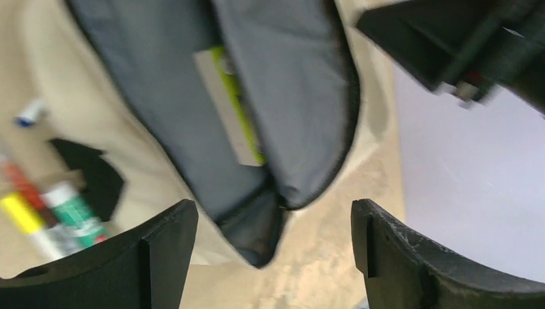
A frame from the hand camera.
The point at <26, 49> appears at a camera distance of 26.9 cm.
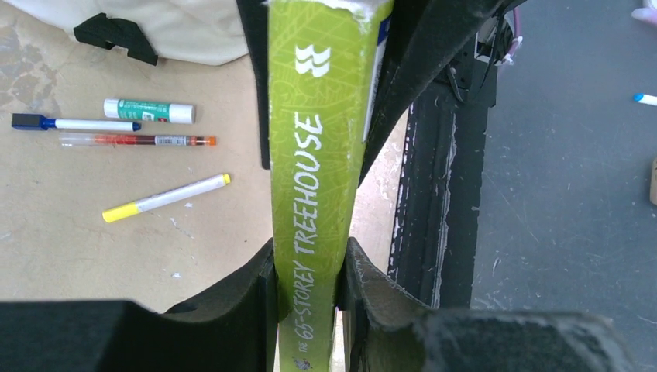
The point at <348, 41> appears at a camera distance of 6.7 cm.
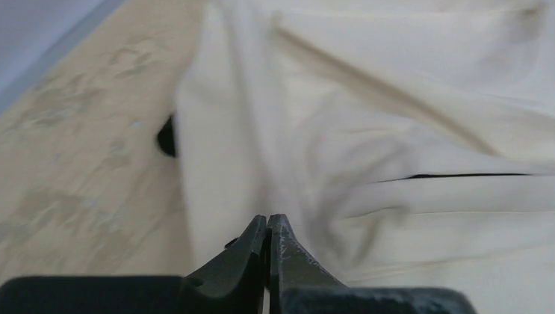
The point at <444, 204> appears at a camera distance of 16.7 cm.
